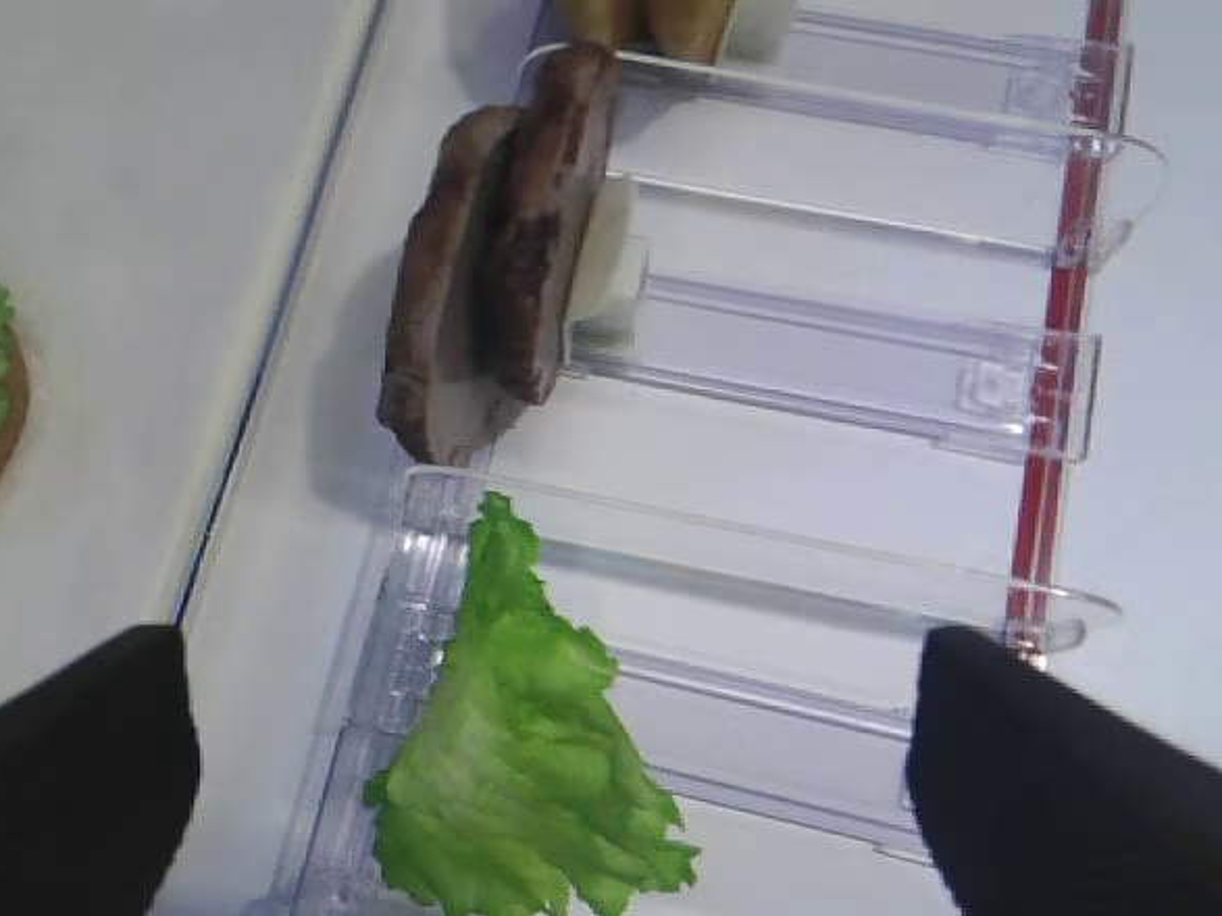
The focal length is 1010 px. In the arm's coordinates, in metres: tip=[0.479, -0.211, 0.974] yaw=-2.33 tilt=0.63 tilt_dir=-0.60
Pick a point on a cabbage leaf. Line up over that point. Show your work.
Cabbage leaf: at (525, 773)
Going straight down, the gripper lands at: (603, 740)
Gap right in the image: about -0.018 m
Gap up in the image: about -0.007 m
Image right, in the arm's axes = (cos(yaw), sin(yaw)) = (cos(-2.33), sin(-2.33)) = (-0.688, -0.725)
Image up, in the arm's axes = (-sin(yaw), cos(yaw)) = (0.725, -0.688)
Move = gap right * image right + gap up * image up = -0.018 * (-0.688, -0.725) + (-0.007) * (0.725, -0.688) = (0.007, 0.018) m
Goal = tip + move = (0.479, -0.211) + (0.007, 0.018) = (0.486, -0.193) m
Distance to move = sqrt(0.007^2 + 0.018^2) = 0.019 m
Lined up before the move (within 0.02 m)? 0.019 < 0.02, so yes
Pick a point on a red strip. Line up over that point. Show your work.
Red strip: at (1050, 417)
Going straight down, the gripper lands at: (603, 740)
Gap right in the image: about 0.124 m
Gap up in the image: about 0.090 m
Image right, in the arm's axes = (cos(yaw), sin(yaw)) = (cos(-2.33), sin(-2.33)) = (-0.688, -0.725)
Image up, in the arm's axes = (-sin(yaw), cos(yaw)) = (0.725, -0.688)
Move = gap right * image right + gap up * image up = 0.124 * (-0.688, -0.725) + 0.090 * (0.725, -0.688) = (-0.020, -0.152) m
Goal = tip + move = (0.479, -0.211) + (-0.020, -0.152) = (0.459, -0.363) m
Distance to move = sqrt((-0.020)^2 + (-0.152)^2) = 0.153 m
Lined up before the move (within 0.02 m)? 0.153 >= 0.02, so no
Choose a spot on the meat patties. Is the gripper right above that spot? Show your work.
Meat patties: at (496, 282)
Going straight down, the gripper lands at: (603, 740)
Gap right in the image: about -0.024 m
Gap up in the image: about 0.098 m
Image right, in the arm's axes = (cos(yaw), sin(yaw)) = (cos(-2.33), sin(-2.33)) = (-0.688, -0.725)
Image up, in the arm's axes = (-sin(yaw), cos(yaw)) = (0.725, -0.688)
Move = gap right * image right + gap up * image up = -0.024 * (-0.688, -0.725) + 0.098 * (0.725, -0.688) = (0.088, -0.050) m
Goal = tip + move = (0.479, -0.211) + (0.088, -0.050) = (0.567, -0.261) m
Distance to move = sqrt(0.088^2 + (-0.050)^2) = 0.101 m
Lined up (within 0.02 m)? 0.101 >= 0.02, so no
